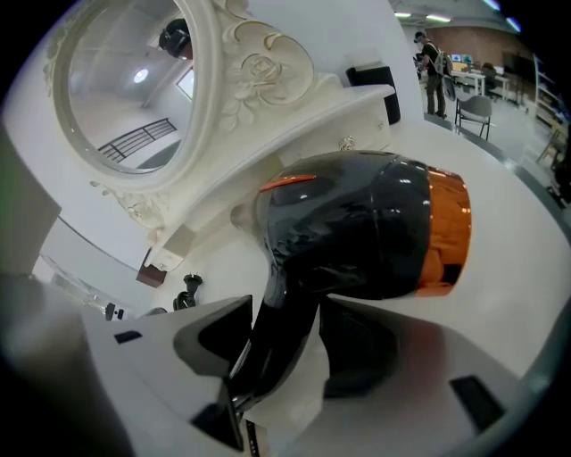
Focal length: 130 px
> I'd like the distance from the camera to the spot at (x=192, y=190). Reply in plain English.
The range from the camera to the spot at (x=192, y=190) is 30.0 centimeters.
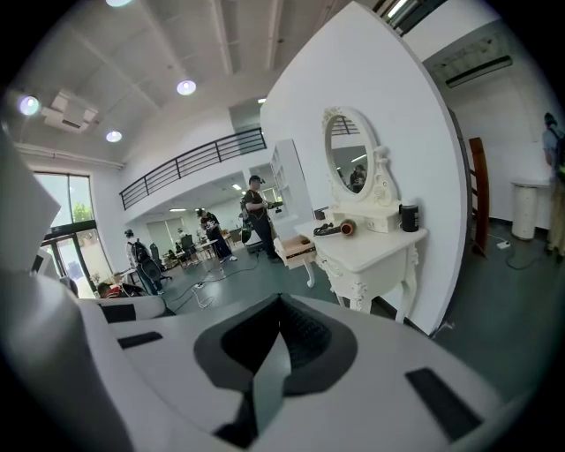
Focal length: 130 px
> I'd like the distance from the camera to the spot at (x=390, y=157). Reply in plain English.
The range from the camera to the spot at (x=390, y=157) is 52.0 centimeters.
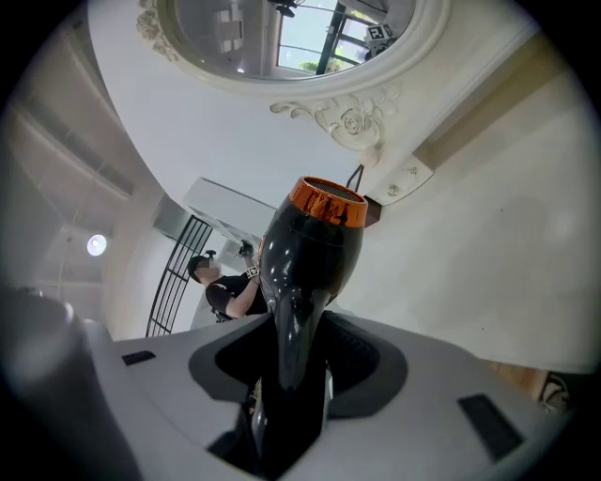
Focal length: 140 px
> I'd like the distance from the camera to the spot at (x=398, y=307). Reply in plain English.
The range from the camera to the spot at (x=398, y=307) is 20.1 centimeters.
